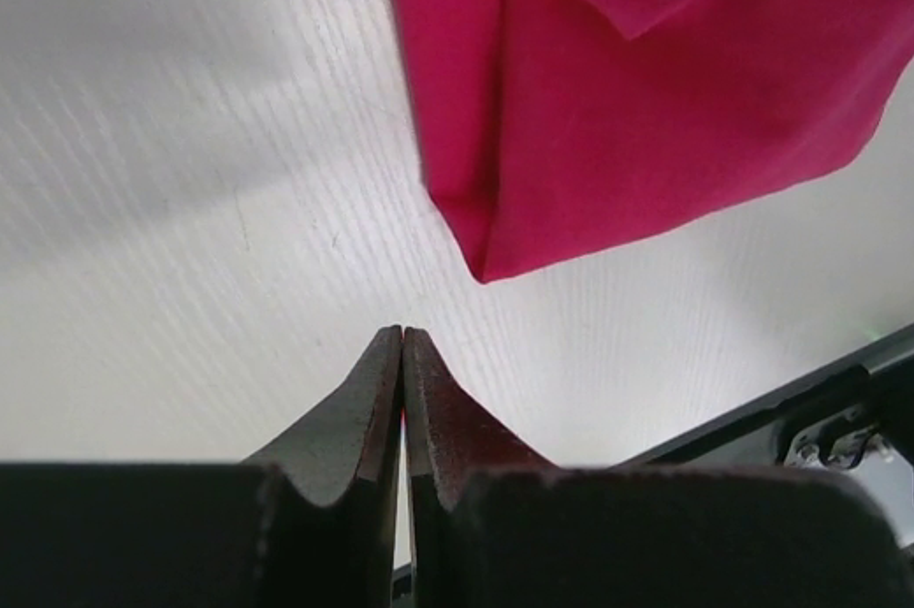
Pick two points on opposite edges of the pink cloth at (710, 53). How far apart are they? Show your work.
Real size ≈ 13.7 cm
Endpoints: (405, 53), (913, 53)
Size in the image = 913 - 405 = 508 px
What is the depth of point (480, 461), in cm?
7.8
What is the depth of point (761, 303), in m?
0.34
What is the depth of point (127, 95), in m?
0.17
